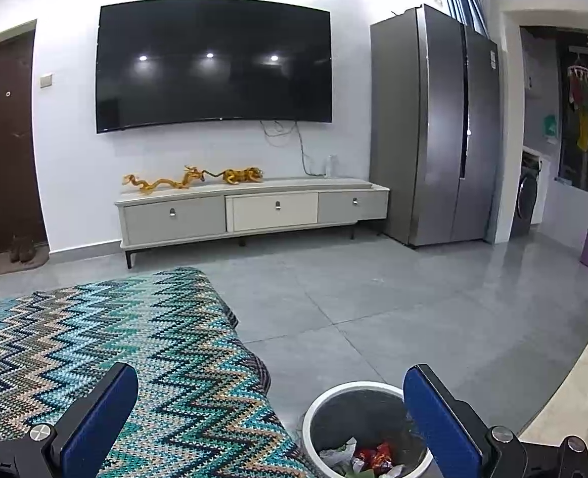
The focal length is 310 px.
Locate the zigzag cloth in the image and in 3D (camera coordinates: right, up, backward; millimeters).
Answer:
[81, 352], at (-279, -142, -319)

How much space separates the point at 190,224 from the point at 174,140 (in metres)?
0.574

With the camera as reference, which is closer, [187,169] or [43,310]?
[43,310]

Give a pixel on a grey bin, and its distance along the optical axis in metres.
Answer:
(329, 416), 0.542 metres

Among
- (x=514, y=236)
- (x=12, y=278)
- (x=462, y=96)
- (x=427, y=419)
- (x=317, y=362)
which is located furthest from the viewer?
(x=514, y=236)

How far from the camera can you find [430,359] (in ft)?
3.334

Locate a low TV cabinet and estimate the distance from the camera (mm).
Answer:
(255, 213), 1902 mm

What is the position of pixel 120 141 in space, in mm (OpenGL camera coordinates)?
(-1073, 649, -1684)

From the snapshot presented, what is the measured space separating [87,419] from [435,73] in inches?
88.57

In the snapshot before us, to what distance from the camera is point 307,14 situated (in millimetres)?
1804

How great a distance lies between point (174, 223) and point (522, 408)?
189.2 cm

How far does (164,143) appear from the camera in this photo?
1803 mm

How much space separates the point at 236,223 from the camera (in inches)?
73.83

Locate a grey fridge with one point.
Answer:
(437, 123)

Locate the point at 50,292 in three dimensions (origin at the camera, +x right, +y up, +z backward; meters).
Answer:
(-0.464, -0.088, -0.457)

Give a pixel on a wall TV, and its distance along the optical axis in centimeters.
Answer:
[213, 62], 170.9 centimeters

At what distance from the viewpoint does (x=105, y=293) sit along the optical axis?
1.548 ft

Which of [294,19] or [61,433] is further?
[294,19]

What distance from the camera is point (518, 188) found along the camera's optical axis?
2.442 m

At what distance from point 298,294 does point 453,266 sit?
112.1cm

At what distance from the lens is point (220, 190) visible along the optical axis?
5.820 feet

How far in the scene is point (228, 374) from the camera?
31.2cm

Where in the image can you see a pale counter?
[577,386]
